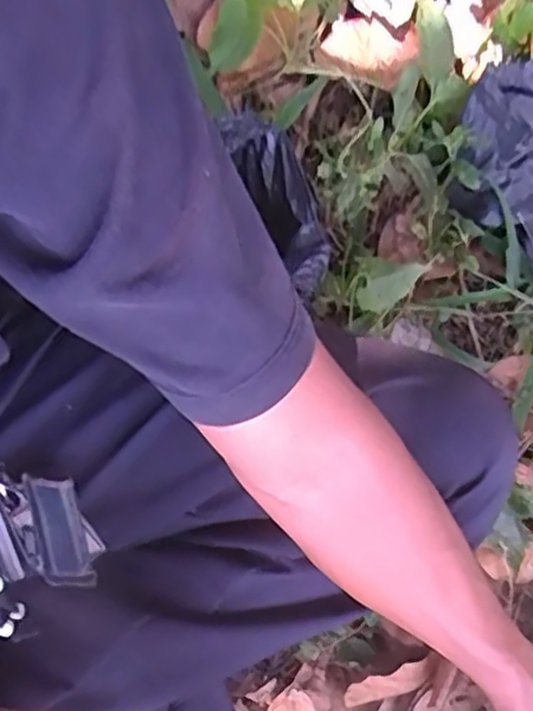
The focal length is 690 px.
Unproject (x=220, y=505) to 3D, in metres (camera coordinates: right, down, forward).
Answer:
(-0.028, 0.097, 0.427)

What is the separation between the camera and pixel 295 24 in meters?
0.65

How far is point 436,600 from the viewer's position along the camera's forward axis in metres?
0.35

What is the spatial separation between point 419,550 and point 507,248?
1.112ft

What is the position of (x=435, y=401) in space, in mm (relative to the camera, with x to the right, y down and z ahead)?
(99, 30, 396)

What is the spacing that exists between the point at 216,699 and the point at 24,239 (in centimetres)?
36.0

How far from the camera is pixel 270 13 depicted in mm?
641

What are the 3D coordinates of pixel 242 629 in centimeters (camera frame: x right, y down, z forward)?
(-1.6, 17.7, 41.4)

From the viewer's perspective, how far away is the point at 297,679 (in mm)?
531

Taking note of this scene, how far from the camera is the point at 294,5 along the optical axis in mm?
650

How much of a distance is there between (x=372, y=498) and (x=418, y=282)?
334 millimetres

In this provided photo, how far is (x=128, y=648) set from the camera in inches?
17.03

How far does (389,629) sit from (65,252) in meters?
0.39

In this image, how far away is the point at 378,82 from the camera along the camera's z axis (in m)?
0.65

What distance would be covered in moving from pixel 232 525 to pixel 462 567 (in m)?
0.15

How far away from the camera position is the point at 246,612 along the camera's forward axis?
421 mm

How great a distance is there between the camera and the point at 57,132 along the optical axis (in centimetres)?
24.5
